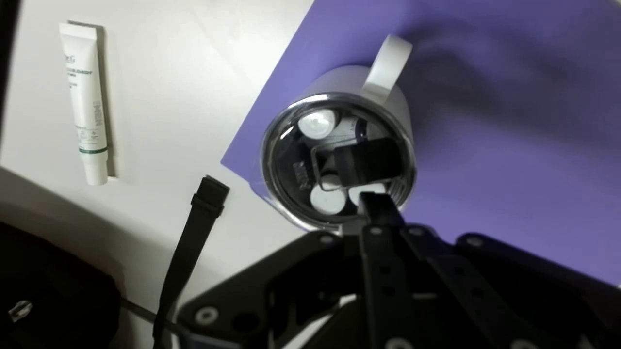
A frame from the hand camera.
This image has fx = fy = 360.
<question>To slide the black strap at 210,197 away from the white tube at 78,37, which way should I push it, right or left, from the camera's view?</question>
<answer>right</answer>
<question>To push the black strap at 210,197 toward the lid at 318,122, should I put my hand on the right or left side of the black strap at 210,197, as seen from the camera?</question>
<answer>left</answer>
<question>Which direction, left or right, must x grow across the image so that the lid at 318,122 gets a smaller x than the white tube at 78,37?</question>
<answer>left</answer>
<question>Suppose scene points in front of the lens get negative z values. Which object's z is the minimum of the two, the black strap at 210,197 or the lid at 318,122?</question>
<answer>the black strap</answer>
